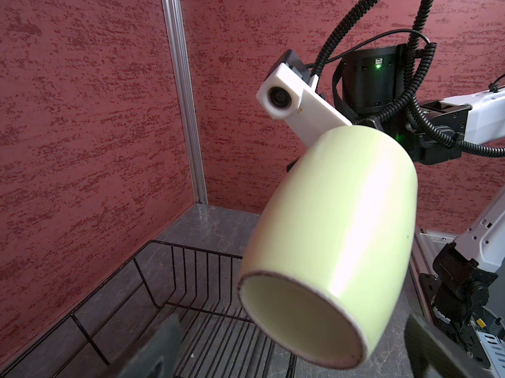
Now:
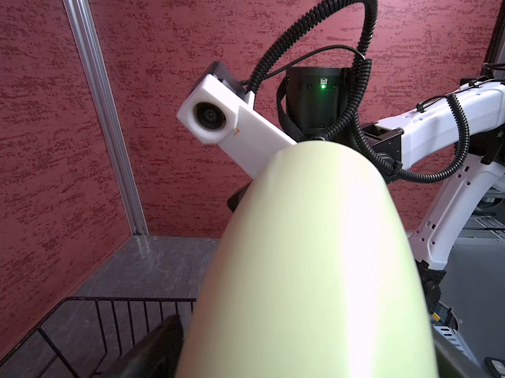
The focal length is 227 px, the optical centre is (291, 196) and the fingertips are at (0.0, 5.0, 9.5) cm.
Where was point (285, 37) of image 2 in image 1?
[346, 19]
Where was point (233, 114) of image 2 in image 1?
[297, 96]
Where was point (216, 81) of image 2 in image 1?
[287, 68]
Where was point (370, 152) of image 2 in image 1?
[428, 126]
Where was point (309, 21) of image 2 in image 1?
[369, 1]
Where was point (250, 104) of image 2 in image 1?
[313, 87]
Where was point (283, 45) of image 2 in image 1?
[344, 30]
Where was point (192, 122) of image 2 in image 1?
[266, 102]
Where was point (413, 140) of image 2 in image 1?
[481, 119]
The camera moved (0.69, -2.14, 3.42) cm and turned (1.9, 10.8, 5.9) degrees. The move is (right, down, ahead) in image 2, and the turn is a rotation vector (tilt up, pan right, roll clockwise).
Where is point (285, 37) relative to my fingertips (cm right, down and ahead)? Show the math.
In image 1: (346, 19)
Lens distortion: small
Corrected for the turn = (346, 19) rotated by (-1.9, -10.8, -5.9) degrees = (284, 32)
Shift in y = 32 - 37 = -5 px, too small to triangulate
Estimated depth ≈ 16.9 cm
Right of the camera ≈ -0.5 cm
Down from the camera ≈ -11.2 cm
Offset = (right, down, depth) - fingertips = (-0.5, -11.2, 16.9) - (0.0, 5.0, 9.5) = (-0.5, -16.2, 7.4) cm
Between the fingers? no
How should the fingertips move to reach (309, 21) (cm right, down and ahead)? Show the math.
In image 1: (369, 1)
Lens distortion: small
Corrected for the turn = (369, 1) rotated by (-1.9, -10.8, -5.9) degrees = (304, 16)
Shift in x = 304 - 309 = -5 px, too small to triangulate
Estimated depth ≈ 16.7 cm
Right of the camera ≈ 1.3 cm
Down from the camera ≈ -12.1 cm
Offset = (right, down, depth) - fingertips = (1.3, -12.1, 16.7) - (0.0, 5.0, 9.5) = (1.3, -17.1, 7.2) cm
Between the fingers? no
